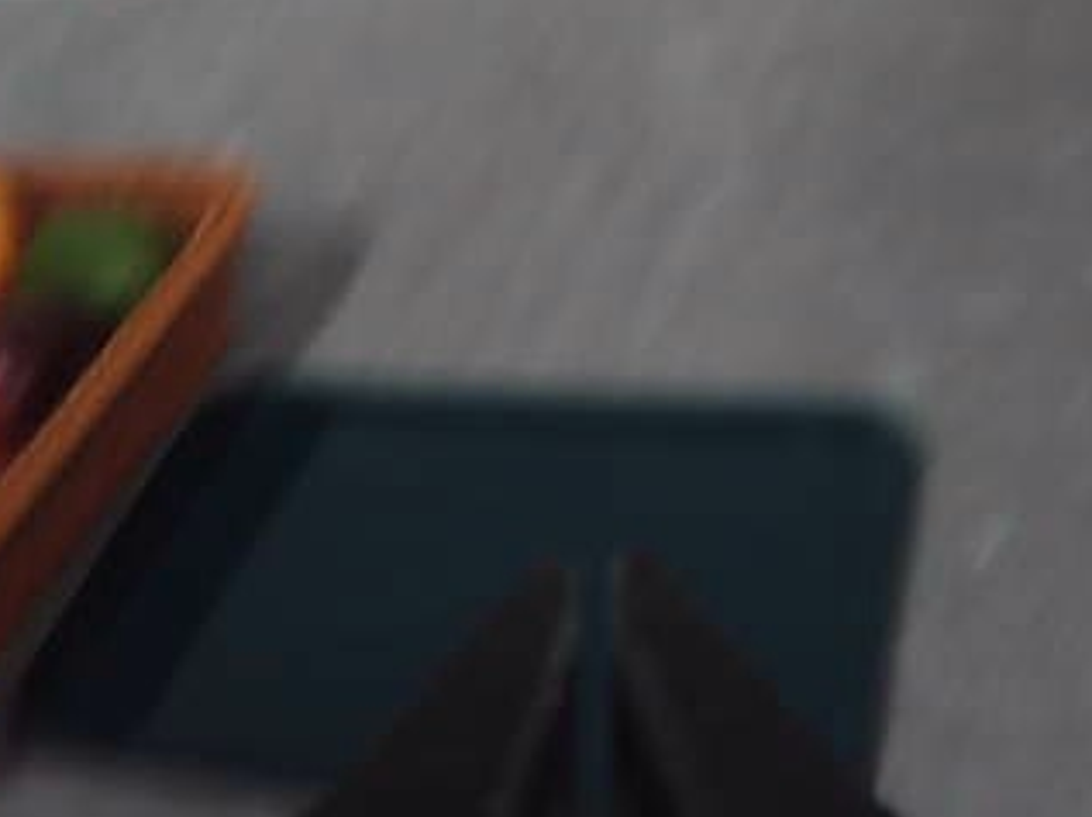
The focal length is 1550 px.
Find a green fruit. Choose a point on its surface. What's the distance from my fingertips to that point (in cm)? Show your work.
Where the fingertips would meet: at (597, 606), depth ≈ 12.3 cm
Green fruit: at (94, 256), depth ≈ 57.4 cm
Forward = object depth - fingertip depth = 57.4 - 12.3 = 45.1 cm
Right of the fingertips ≈ -18.2 cm
Down from the fingertips ≈ -2.1 cm
Straight-line distance = sqrt(forward^2 + right^2 + down^2) = sqrt(45.1^2 + (-18.2)^2 + (-2.1)^2) = 48.7 cm
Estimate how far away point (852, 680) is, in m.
0.430
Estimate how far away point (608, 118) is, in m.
0.687
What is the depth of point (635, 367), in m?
0.555
